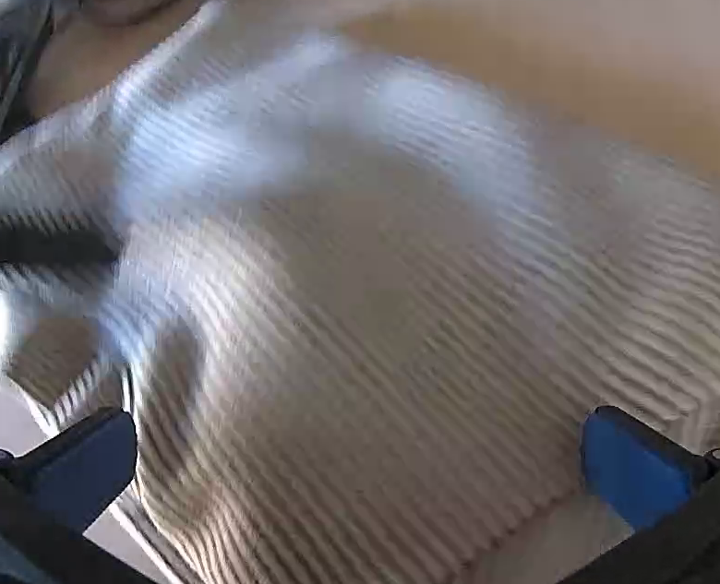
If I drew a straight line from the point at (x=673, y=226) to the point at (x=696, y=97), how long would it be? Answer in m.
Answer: 0.129 m
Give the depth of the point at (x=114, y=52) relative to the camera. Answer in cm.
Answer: 42.1 cm
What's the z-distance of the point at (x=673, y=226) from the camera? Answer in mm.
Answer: 167 mm
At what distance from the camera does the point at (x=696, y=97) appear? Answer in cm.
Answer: 26.0 cm
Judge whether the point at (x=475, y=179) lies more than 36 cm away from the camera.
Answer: Nope
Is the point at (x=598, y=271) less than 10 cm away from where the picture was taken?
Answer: Nope
